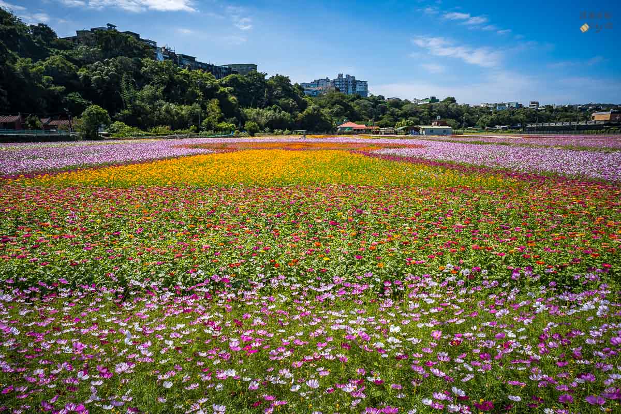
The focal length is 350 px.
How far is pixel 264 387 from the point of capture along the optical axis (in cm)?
283

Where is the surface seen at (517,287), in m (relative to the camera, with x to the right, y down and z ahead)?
(2.72, 1.07, 4.55)

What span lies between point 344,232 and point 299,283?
221cm

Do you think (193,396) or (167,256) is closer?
(193,396)

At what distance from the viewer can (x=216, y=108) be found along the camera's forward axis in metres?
73.2

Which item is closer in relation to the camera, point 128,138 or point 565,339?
point 565,339

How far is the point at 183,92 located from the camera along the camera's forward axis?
7738 cm

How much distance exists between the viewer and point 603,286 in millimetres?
4180

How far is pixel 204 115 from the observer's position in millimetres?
71938

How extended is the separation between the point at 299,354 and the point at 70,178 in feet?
47.1

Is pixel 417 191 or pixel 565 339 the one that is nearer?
pixel 565 339

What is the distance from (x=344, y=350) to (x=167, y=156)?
21373 mm

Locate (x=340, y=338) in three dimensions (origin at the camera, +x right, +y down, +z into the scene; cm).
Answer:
(30, 131, 344)

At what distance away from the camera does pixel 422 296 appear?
4.18 m

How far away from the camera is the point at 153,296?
4.45 meters

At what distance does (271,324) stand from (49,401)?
1924 mm

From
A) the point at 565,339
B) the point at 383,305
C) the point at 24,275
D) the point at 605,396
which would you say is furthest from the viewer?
the point at 24,275

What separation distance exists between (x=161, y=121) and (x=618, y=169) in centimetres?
6540

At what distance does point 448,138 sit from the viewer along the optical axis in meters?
49.3

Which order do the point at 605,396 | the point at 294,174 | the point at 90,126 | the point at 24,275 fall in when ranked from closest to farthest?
the point at 605,396 < the point at 24,275 < the point at 294,174 < the point at 90,126

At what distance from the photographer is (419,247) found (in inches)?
227

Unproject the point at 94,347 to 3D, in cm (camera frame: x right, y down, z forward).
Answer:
(-207, 135, 331)

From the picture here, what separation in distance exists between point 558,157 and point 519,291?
19.1 m
